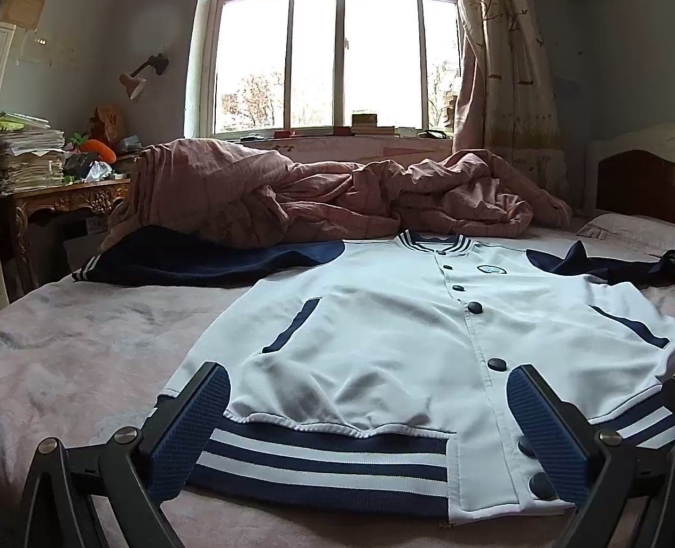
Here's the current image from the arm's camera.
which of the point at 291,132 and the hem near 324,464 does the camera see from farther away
the point at 291,132

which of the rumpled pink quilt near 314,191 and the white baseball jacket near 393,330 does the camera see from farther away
the rumpled pink quilt

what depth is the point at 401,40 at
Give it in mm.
~1435 mm

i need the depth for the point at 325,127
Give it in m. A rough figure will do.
~1.54 m

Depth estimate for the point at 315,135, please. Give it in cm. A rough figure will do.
~147 cm

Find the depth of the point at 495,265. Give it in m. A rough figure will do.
~0.61 m

